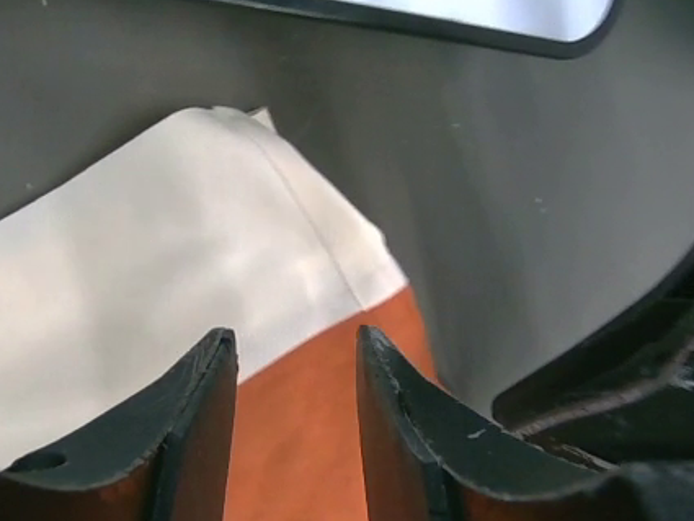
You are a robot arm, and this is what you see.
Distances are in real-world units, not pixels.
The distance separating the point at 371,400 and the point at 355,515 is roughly 106mm.
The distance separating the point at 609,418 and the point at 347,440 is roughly 75mm.
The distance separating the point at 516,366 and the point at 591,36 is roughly 129mm.
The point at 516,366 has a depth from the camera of 267mm.
